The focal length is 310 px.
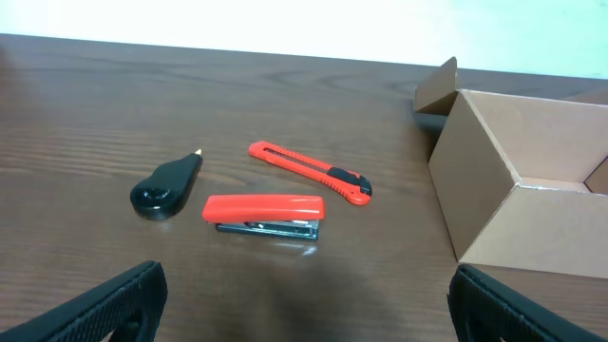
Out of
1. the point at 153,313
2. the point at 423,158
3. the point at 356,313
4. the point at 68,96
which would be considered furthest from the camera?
the point at 68,96

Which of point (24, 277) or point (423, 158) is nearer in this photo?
point (24, 277)

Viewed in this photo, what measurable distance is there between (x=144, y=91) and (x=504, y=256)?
1.600 feet

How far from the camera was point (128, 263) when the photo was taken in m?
0.248

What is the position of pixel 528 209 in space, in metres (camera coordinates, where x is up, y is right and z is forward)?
(-0.028, 0.165, 0.228)

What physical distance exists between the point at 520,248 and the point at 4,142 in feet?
1.773

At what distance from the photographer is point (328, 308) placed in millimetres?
234

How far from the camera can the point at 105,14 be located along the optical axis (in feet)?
1.788

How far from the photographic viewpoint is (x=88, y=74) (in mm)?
474

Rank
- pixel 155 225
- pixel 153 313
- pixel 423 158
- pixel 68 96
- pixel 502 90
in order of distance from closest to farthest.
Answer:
pixel 153 313, pixel 155 225, pixel 423 158, pixel 68 96, pixel 502 90

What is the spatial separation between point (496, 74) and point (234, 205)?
58.1 centimetres

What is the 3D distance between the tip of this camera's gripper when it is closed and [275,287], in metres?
0.160

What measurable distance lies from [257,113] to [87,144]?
0.672 ft

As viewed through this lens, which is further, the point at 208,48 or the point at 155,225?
the point at 208,48

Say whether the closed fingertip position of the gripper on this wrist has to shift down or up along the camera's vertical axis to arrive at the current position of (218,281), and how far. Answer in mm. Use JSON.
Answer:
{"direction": "down", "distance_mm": 53}

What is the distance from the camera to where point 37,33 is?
1.862ft

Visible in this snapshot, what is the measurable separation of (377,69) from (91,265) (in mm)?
509

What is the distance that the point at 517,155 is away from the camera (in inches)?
13.81

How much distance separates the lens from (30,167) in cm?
31.9

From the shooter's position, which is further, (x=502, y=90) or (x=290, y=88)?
(x=502, y=90)

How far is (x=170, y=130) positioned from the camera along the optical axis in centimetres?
38.3

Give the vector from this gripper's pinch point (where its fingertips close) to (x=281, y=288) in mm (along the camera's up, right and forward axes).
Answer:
(-58, -19, 148)

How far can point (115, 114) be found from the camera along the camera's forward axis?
400mm

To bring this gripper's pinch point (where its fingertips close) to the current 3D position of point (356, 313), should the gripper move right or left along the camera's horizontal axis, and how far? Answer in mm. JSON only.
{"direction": "right", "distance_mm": 39}

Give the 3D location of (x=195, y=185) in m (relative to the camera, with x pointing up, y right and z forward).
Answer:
(-0.014, -0.115, 0.318)

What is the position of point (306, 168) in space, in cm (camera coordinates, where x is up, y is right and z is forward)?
(0.3, -0.1, 33.3)

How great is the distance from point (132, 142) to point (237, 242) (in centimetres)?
19.5
